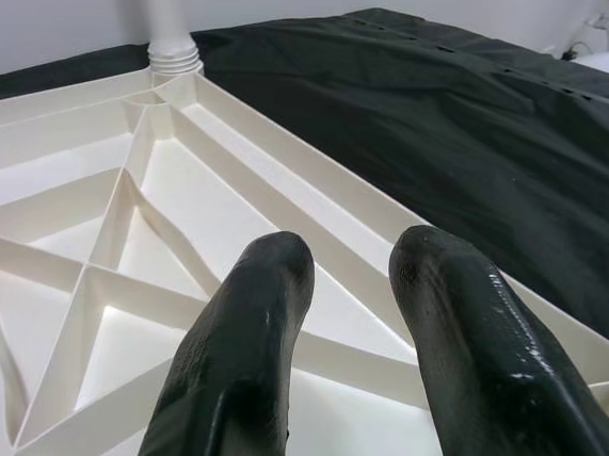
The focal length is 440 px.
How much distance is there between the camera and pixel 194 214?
0.265 metres

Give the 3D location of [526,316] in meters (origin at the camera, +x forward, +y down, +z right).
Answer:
(0.064, 0.013, 0.033)

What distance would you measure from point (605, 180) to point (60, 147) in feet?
1.317

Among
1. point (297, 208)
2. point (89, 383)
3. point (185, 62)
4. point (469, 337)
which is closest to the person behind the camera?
point (469, 337)

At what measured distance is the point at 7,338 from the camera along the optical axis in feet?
0.629

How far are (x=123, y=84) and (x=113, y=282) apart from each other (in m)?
0.219

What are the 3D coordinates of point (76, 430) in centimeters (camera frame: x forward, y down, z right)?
(14.5, 6.7, -7.5)

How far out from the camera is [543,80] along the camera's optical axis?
46.9cm

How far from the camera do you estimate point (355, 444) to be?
0.520 ft

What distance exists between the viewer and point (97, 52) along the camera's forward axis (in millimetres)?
441

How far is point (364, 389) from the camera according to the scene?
0.176m

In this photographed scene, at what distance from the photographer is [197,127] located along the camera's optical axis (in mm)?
319

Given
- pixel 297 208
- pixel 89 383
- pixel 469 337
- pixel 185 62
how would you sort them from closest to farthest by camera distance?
pixel 469 337
pixel 89 383
pixel 297 208
pixel 185 62

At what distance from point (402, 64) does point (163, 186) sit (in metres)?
0.310

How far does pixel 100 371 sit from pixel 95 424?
0.119 feet

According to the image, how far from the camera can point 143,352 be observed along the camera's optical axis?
0.620ft

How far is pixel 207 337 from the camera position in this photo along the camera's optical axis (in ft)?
0.207

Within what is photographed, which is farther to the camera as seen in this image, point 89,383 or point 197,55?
point 197,55

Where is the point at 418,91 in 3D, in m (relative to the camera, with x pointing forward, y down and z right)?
(0.427, -0.135, 0.112)

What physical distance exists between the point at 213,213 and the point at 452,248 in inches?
8.15

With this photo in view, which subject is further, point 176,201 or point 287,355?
point 176,201

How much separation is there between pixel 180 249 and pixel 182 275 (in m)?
0.015

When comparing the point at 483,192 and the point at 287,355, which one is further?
the point at 483,192
